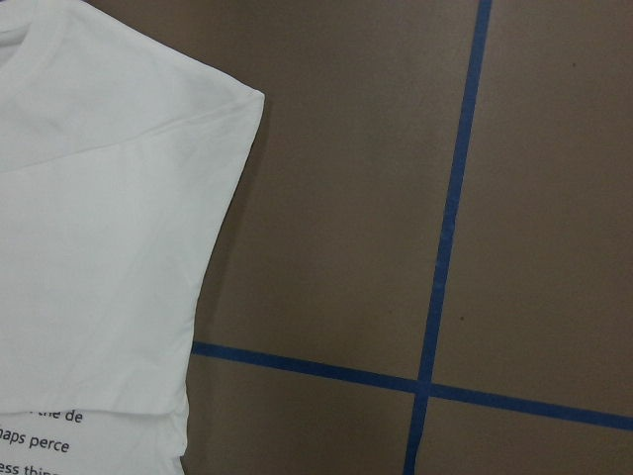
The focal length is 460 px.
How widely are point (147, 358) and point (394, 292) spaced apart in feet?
0.643

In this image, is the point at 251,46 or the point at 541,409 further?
the point at 251,46

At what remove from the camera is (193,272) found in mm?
353

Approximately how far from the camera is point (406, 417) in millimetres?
346

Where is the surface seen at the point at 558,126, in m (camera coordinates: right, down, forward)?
(0.186, -0.085, 0.354)

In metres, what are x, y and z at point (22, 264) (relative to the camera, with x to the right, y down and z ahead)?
(-0.234, 0.023, 0.362)

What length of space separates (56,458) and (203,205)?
0.738ft

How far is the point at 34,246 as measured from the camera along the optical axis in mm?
362

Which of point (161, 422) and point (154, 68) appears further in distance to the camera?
point (154, 68)

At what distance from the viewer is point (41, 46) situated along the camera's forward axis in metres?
0.375

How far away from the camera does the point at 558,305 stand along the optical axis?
0.346m

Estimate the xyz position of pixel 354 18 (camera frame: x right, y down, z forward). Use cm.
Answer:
(2.9, -17.4, 36.6)

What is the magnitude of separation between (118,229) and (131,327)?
0.254ft

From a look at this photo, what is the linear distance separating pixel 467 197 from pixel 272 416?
8.87 inches

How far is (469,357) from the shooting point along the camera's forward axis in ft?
1.138

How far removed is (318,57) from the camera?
0.365 meters

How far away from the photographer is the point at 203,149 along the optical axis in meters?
0.365

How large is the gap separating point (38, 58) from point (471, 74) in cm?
35.2

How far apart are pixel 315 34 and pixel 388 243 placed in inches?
7.00

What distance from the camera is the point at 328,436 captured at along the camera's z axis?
0.348 metres
